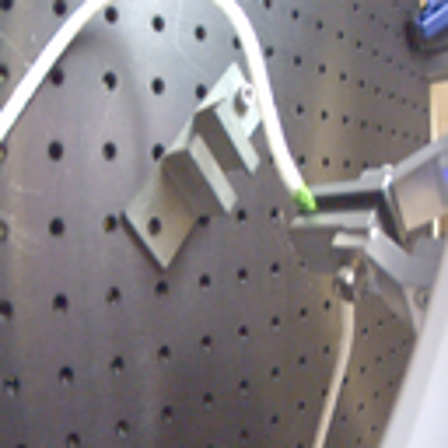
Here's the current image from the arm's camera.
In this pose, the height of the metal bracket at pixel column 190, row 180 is 2.8 cm.
